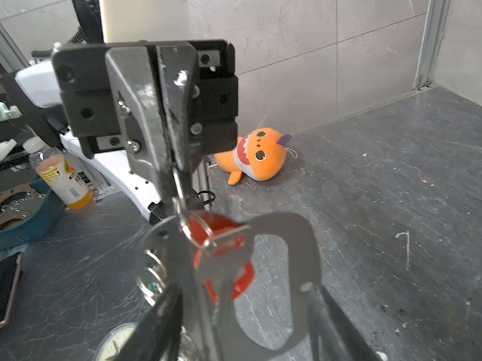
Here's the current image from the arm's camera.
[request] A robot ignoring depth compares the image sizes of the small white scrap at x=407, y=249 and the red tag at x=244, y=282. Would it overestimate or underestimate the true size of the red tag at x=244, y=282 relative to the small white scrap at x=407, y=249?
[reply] overestimate
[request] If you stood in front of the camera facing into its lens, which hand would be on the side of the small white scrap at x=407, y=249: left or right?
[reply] left
